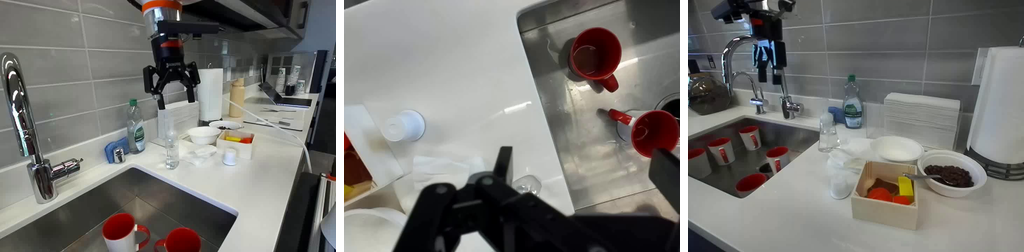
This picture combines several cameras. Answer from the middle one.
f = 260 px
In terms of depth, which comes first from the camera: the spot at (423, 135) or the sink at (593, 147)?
I'd say the spot at (423, 135).
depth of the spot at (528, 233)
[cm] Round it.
About 8 cm.
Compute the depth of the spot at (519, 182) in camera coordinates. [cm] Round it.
The camera is 42 cm from the spot at (519, 182).
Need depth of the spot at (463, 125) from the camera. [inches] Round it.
Depth: 17 in.
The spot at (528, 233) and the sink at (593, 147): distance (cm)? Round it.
Estimated: 108 cm.
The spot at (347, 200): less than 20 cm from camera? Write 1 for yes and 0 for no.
0
